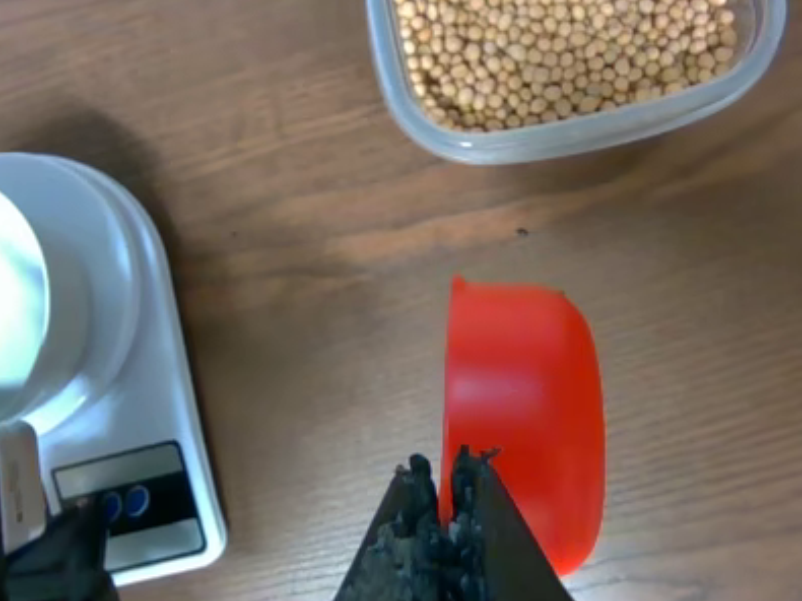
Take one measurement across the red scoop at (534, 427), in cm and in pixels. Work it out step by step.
True size ≈ 2.7 cm
Opposite edges: (443, 425), (603, 429)
Apparent size = sqrt((603 - 443)^2 + (429 - 425)^2) = 160 px
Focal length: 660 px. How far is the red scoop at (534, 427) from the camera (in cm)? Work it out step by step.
Depth = focal length * true size / apparent size = 660 * 2.7 / 160 = 11.1 cm
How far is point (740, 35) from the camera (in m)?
0.264
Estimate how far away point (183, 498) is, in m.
0.311
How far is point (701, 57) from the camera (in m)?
0.273
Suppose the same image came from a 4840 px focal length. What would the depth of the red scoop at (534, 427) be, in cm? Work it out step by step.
Depth = focal length * true size / apparent size = 4840 * 2.7 / 160 = 81.7 cm
